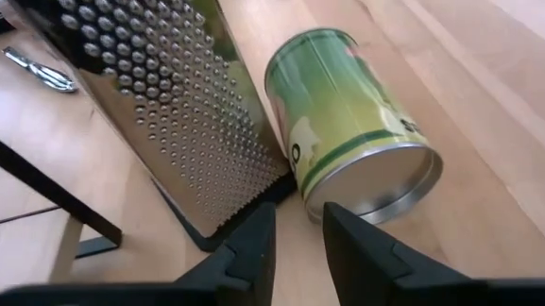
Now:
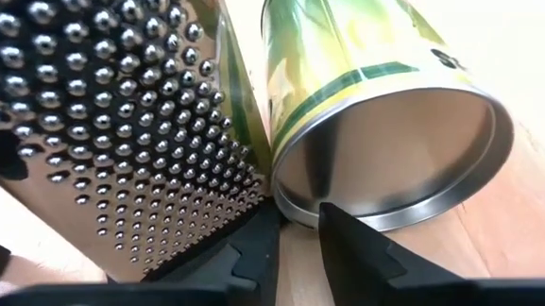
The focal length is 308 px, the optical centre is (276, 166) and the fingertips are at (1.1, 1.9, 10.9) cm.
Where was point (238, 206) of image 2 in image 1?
[265, 182]
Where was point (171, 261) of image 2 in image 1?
[230, 220]
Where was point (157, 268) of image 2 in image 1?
[223, 224]
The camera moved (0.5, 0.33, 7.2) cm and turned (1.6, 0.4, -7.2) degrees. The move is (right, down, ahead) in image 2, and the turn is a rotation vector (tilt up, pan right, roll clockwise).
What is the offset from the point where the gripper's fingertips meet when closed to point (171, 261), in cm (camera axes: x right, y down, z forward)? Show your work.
Same point in image 1: (230, 220)
Lens distortion: small
Corrected for the turn = (230, 220) rotated by (-1.6, -0.4, 7.2) degrees = (221, 223)
Disparity in x = 221 - 171 = 50 px
Pixels from centre = 221 - 276 = -55 px
Depth = (focal length · move right - pixels from centre · move ahead) / disparity = (308 · 0.5 - (-55) · 7.2) / 50 = (154 - (-396)) / 50 = 550 / 50 = 11.0 cm
Right of the camera = (x - centre x) · depth / focal length = (171 - 276) · 11.0 / 308 = -3.8 cm
Down from the camera = (y - centre y) · depth / focal length = (261 - 166) · 11.0 / 308 = 3.4 cm
Offset = (right, down, depth) - fingertips = (-3.8, 3.4, 11.0) - (1.1, 1.9, 10.9) = (-4.9, 1.5, 0.1) cm
Between the fingers? maybe
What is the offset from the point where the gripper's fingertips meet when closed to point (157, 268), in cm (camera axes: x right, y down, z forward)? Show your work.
Same point in image 1: (223, 224)
Lens distortion: small
Corrected for the turn = (223, 224) rotated by (-1.6, -0.4, 7.2) degrees = (213, 226)
Disparity in x = 213 - 157 = 56 px
Pixels from centre = 213 - 276 = -63 px
Depth = (focal length · move right - pixels from centre · move ahead) / disparity = (308 · 0.5 - (-63) · 7.2) / 56 = (154 - (-453.6)) / 56 = 607.6 / 56 = 10.8 cm
Right of the camera = (x - centre x) · depth / focal length = (157 - 276) · 10.8 / 308 = -4.2 cm
Down from the camera = (y - centre y) · depth / focal length = (268 - 166) · 10.8 / 308 = 3.6 cm
Offset = (right, down, depth) - fingertips = (-4.2, 3.6, 10.8) - (1.1, 1.9, 10.9) = (-5.3, 1.7, -0.1) cm
Between the fingers? no
